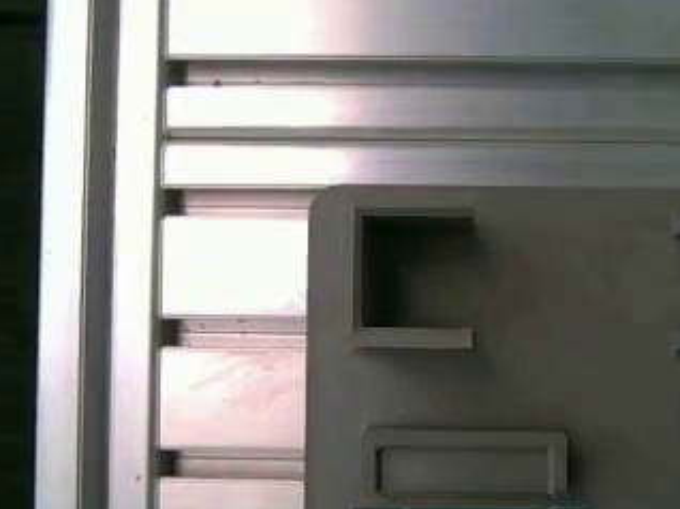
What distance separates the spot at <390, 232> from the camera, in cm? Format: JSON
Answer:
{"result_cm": 24.1}
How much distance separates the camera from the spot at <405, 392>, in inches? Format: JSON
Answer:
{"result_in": 9.7}
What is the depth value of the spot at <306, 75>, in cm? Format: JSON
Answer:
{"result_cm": 26.8}
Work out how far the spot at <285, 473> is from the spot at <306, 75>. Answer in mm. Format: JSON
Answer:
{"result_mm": 122}
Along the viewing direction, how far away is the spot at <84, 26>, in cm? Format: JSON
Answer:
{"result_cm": 27.4}
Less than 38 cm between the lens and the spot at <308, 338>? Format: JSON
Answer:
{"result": true}
